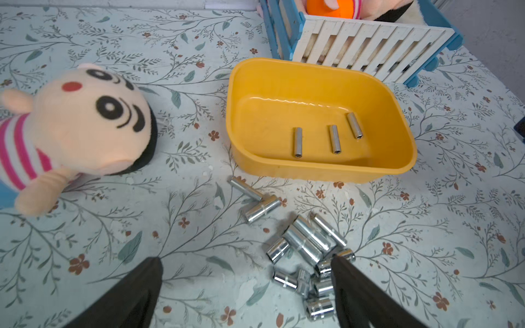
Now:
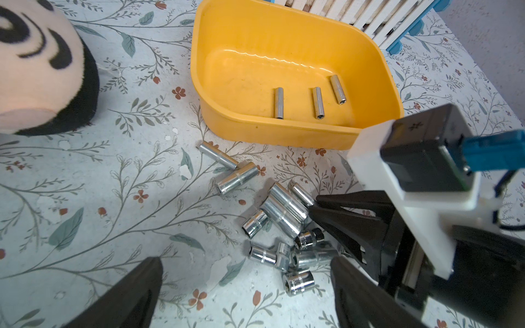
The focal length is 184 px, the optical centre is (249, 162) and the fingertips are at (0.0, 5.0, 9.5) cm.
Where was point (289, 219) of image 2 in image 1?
[308, 248]
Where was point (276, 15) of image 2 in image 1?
[294, 70]
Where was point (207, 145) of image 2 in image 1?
[236, 180]
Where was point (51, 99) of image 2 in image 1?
[132, 153]
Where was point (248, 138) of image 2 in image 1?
[271, 174]
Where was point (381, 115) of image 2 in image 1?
[395, 150]
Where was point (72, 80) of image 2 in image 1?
[144, 138]
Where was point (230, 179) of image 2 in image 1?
[256, 210]
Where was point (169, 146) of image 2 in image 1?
[205, 180]
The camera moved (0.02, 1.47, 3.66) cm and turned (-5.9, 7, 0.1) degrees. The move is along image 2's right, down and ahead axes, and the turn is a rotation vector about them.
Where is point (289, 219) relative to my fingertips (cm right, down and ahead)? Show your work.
Same point in image 1: (308, 248)
Lens distortion: small
Corrected for the turn = (308, 248) rotated by (5.9, -7, -0.1) degrees = (282, 224)
Shift in x = 282 - 289 = -7 px, too small to triangulate
Estimated depth ≈ 18.7 cm
Right of the camera ≈ 4.0 cm
Down from the camera ≈ 5.5 cm
Offset = (right, down, depth) - fingertips = (4.0, 5.5, 18.7) - (0.0, 5.0, 9.5) = (4.0, 0.5, 9.2) cm
Between the fingers? no
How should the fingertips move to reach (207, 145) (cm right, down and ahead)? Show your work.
Same point in image 1: (236, 180)
Lens distortion: small, but non-square pixels can throw off triangulation
Estimated depth ≈ 20.2 cm
Right of the camera ≈ -4.7 cm
Down from the camera ≈ -1.7 cm
Offset = (right, down, depth) - fingertips = (-4.7, -1.7, 20.2) - (0.0, 5.0, 9.5) = (-4.7, -6.7, 10.7) cm
Between the fingers? no
